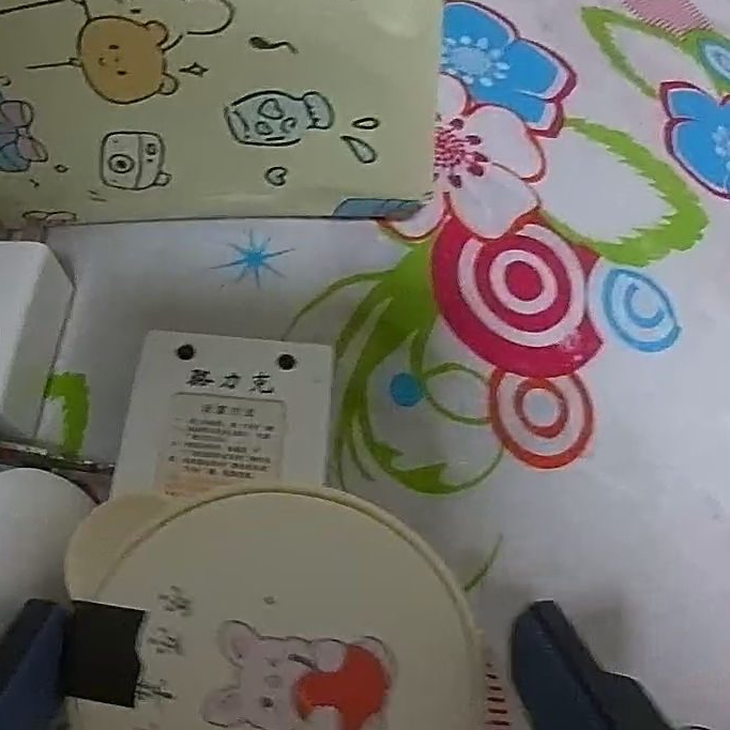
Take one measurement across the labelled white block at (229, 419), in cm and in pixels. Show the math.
Real size ≈ 4.4 cm
Endpoints: (127, 414), (330, 424)
Size in pixels = √((330 − 127)² + (424 − 414)²) = 203 px
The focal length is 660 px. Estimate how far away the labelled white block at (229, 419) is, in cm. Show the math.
Distance from the camera = focal length × real size / size in pixels = 660 × 4.4 / 203 = 14.3 cm
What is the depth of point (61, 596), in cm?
12.2
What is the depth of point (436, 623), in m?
0.110
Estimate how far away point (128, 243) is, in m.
0.178
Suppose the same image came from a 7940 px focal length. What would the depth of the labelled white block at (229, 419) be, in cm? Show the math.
Distance from the camera = focal length × real size / size in pixels = 7940 × 4.4 / 203 = 172.1 cm
